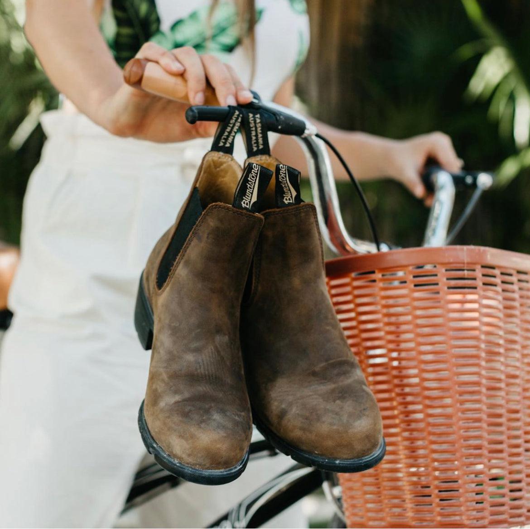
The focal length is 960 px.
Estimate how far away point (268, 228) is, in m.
0.789
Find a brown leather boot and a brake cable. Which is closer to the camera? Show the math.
Brown leather boot: pixel (201, 326), depth ~ 77.2 cm
Brake cable: pixel (357, 189), depth ~ 92.1 cm
Depths: 77.2 < 92.1
Answer: brown leather boot
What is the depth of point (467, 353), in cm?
82.8
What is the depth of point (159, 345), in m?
0.778
